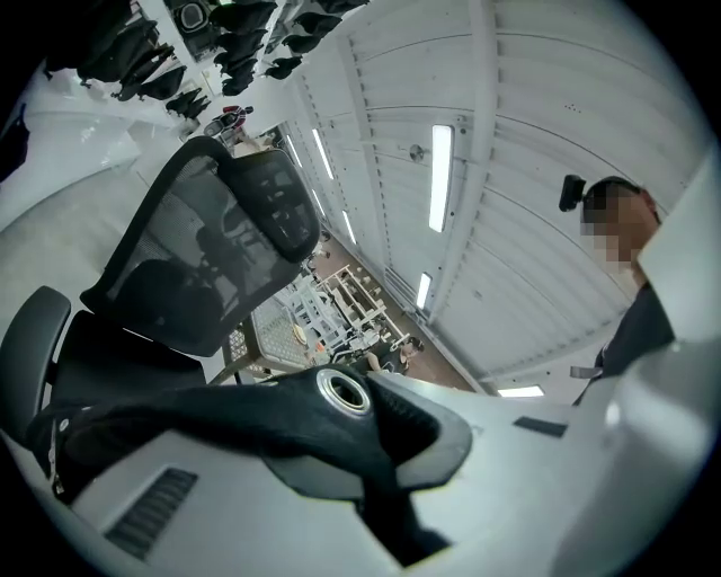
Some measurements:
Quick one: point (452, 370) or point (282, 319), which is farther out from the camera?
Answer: Probably point (452, 370).
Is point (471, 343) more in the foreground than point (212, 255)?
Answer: no
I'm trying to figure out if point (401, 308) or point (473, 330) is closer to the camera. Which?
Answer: Going with point (473, 330).
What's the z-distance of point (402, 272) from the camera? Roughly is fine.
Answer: About 4.6 meters from the camera.
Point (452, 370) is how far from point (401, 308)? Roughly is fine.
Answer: 2.3 meters or so.
